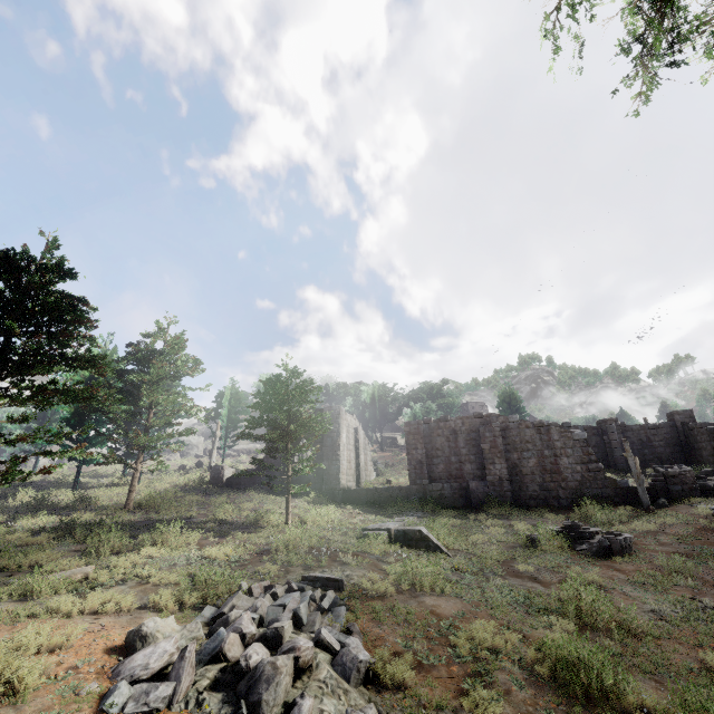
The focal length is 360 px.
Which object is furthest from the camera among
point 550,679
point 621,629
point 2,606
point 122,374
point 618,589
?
point 122,374

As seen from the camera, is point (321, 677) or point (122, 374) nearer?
point (321, 677)

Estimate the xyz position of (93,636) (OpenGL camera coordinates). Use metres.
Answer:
(-4.78, -5.06, -6.47)

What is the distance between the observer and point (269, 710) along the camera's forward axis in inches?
179

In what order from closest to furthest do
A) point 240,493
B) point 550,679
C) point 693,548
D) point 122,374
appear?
point 550,679 → point 693,548 → point 122,374 → point 240,493

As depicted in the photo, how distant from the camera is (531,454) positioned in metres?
22.5

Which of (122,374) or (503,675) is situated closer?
(503,675)

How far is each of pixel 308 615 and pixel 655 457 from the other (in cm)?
3156

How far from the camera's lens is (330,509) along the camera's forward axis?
64.5ft

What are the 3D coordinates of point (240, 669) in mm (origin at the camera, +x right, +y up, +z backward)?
(-1768, -4746, -5414)

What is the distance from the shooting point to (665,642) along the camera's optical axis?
8.02 meters

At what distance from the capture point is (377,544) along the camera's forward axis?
1302 cm

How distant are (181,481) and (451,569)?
2432cm

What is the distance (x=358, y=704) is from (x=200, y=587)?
524 cm

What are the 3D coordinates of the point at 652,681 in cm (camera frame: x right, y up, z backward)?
(544, -598, -659)

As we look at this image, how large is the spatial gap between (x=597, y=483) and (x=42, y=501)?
106 feet

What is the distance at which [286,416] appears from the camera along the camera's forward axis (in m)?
16.6

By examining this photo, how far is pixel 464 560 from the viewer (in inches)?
531

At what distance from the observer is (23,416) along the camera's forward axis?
41.5 ft

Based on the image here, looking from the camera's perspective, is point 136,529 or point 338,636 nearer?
point 338,636

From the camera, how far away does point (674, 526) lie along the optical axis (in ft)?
51.6

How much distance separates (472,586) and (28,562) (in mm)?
12796

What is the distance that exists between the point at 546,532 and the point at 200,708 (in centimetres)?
1499
